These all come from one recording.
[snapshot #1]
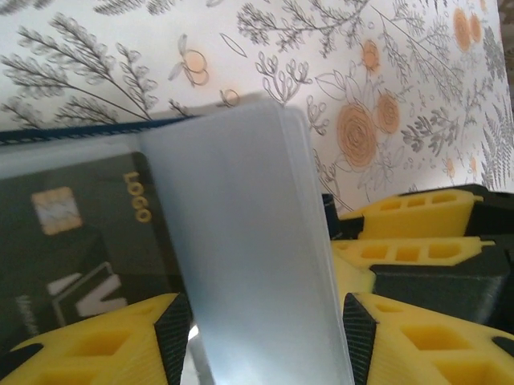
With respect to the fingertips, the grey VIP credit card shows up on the left side of the frame.
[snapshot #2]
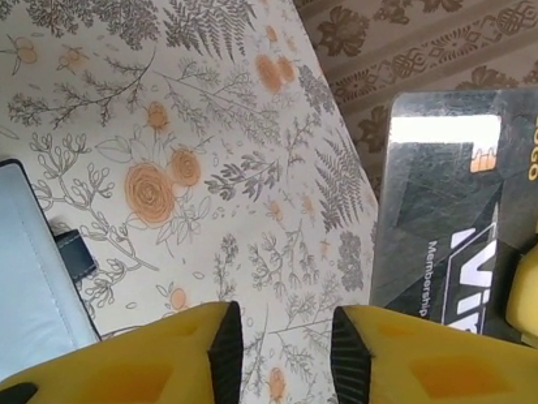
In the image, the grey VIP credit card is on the right.
